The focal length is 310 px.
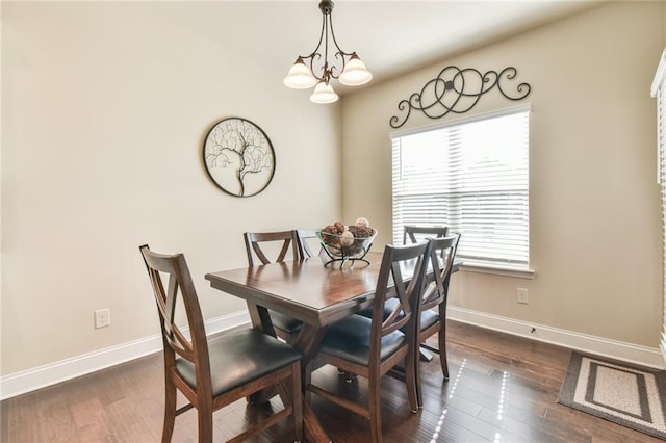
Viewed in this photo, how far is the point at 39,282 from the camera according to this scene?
78.0 inches

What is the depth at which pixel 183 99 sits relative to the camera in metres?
2.62

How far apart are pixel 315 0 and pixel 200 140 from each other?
1.46 meters

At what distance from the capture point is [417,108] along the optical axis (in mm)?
3324

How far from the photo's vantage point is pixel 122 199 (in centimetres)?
230

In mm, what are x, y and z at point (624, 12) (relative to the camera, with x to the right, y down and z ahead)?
(2090, -1494, 2211)

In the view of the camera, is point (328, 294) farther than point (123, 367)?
No

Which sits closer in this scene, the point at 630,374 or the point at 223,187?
the point at 630,374

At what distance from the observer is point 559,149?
8.20 ft

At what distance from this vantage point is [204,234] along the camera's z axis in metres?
2.77

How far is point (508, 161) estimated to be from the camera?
274 cm

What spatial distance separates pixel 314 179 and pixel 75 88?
7.47 ft

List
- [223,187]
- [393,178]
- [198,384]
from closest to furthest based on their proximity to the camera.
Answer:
1. [198,384]
2. [223,187]
3. [393,178]

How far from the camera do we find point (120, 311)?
2303mm

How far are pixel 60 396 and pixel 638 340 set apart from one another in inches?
151

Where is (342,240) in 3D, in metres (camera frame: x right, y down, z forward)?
(0.06, 0.11, 1.82)

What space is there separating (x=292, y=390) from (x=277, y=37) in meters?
2.74

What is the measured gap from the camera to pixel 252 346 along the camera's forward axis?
142 cm

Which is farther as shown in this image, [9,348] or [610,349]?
[610,349]

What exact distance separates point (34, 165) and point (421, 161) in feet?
10.4

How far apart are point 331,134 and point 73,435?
3487mm

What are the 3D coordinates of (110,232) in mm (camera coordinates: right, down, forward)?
(-1620, 80, 2252)

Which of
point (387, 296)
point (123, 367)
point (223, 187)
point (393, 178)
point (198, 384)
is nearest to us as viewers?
point (198, 384)
